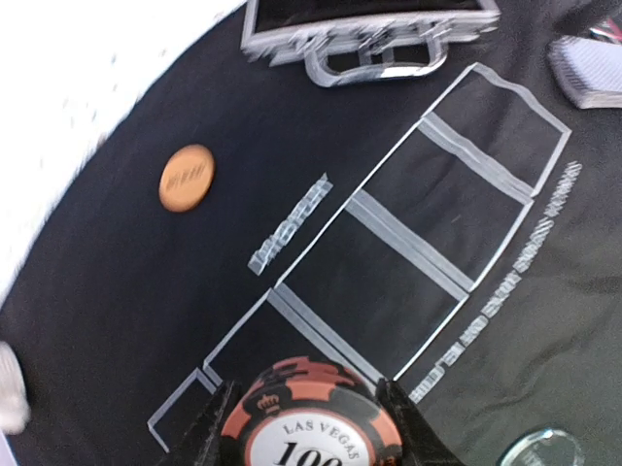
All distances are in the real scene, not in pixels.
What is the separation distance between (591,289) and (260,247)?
22.2cm

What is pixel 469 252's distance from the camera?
183 millimetres

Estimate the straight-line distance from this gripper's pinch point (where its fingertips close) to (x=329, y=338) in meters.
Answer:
0.10

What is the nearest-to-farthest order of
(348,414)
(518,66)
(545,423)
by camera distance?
(348,414) → (545,423) → (518,66)

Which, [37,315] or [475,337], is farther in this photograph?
[37,315]

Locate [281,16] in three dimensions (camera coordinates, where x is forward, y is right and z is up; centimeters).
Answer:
(24.1, -2.3, 17.9)

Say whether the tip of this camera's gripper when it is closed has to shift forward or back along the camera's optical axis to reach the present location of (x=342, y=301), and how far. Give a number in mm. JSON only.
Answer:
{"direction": "forward", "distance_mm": 101}

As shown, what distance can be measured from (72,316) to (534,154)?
0.40 meters

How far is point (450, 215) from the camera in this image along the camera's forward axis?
19.2 centimetres

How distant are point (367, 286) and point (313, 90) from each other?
0.15 m

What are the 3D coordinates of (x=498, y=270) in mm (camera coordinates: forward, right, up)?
(176, 114, -25)

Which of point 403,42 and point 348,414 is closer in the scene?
point 348,414

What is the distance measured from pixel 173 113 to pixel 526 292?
0.31 meters

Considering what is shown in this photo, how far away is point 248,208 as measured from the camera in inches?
8.94

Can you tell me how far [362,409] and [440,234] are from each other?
152mm

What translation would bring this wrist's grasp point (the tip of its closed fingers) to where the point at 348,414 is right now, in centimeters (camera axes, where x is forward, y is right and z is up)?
(-3.6, 0.7, 1.6)

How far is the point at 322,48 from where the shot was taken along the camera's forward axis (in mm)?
230

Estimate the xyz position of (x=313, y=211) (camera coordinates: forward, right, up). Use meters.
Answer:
(0.214, 0.003, 0.012)

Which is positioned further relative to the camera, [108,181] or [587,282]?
[108,181]

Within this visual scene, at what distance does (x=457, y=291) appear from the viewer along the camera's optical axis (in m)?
0.18

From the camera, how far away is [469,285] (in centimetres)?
17.8

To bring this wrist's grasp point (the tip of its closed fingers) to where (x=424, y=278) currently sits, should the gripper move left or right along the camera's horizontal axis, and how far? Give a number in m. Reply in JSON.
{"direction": "right", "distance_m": 0.068}

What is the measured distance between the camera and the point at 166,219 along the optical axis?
0.795 ft

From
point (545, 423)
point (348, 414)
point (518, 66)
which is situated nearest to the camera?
point (348, 414)

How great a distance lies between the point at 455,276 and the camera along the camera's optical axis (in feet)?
0.60

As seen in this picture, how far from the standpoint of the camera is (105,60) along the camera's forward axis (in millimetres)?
345
